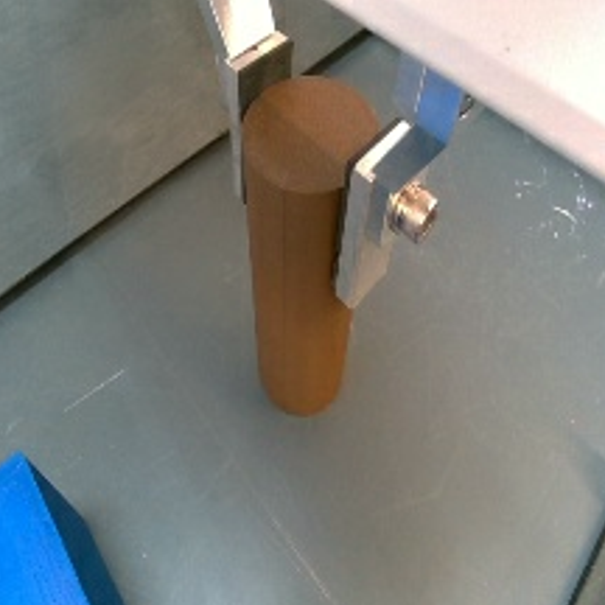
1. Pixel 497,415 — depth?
approx. 197mm
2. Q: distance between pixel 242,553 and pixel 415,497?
approx. 72mm
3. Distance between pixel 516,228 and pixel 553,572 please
approx. 140mm
